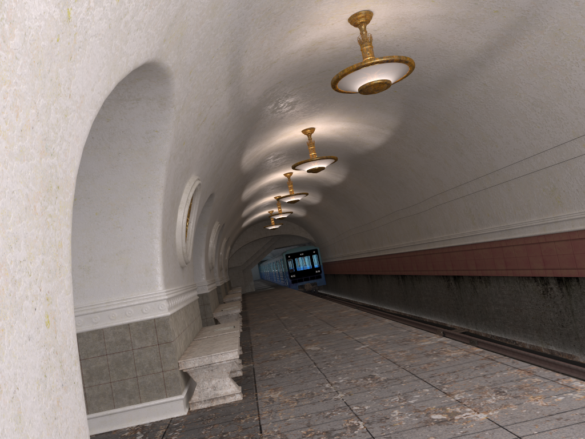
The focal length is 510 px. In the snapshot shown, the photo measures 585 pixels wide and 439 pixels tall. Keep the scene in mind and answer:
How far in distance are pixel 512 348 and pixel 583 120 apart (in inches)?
155

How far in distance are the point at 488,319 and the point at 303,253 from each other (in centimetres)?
1885

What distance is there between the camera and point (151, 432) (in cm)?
455

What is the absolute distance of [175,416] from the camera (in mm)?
4922

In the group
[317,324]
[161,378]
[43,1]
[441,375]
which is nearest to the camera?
[43,1]

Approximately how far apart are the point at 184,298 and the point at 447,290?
7987 millimetres

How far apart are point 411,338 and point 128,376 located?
362 centimetres

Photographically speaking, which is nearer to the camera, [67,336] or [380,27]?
[67,336]

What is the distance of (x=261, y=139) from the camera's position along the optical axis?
9.98 meters

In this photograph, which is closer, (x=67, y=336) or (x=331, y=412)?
(x=67, y=336)

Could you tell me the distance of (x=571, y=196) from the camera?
720 cm

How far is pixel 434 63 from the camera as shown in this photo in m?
7.35

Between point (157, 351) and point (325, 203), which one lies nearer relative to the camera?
point (157, 351)

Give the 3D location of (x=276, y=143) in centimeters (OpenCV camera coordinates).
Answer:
(-35, -167, 1118)

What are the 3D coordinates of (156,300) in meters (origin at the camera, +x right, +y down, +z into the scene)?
(-1.35, 0.80, 5.02)

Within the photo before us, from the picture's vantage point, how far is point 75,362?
7.45ft

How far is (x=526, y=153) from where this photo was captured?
7776 mm

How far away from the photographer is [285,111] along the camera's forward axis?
8.99m

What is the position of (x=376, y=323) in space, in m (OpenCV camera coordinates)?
(1.43, 1.76, 8.58)

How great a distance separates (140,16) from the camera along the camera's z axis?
2.87 m

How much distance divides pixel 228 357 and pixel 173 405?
687mm

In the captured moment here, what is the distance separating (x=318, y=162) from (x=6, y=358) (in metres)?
9.10

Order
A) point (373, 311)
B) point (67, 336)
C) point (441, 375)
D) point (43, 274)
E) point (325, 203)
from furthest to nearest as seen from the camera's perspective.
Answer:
1. point (325, 203)
2. point (373, 311)
3. point (441, 375)
4. point (67, 336)
5. point (43, 274)
